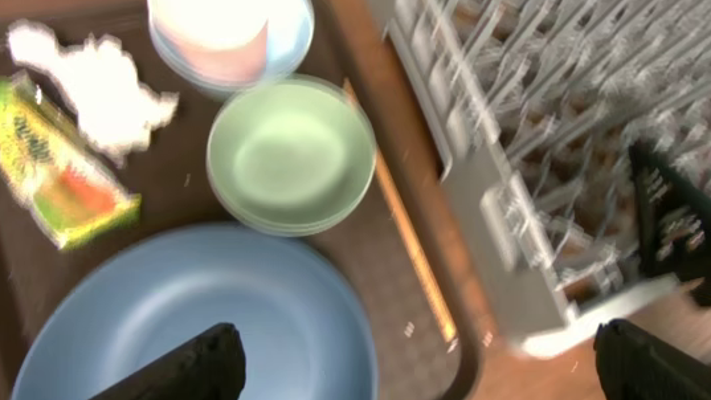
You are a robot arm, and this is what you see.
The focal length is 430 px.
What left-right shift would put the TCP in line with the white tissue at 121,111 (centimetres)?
left by 22.2 centimetres

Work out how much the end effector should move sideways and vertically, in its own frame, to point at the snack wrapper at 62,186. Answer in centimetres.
left by 25.5 centimetres / down by 5.8 centimetres

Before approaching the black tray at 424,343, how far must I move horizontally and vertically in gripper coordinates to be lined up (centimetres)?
right by 0.6 centimetres / down by 19.1 centimetres

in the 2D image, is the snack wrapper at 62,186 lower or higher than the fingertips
higher

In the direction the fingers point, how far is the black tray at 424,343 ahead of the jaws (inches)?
7.4 inches

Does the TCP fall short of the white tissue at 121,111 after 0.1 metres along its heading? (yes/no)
yes

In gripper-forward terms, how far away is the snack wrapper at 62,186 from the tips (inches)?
8.1 inches

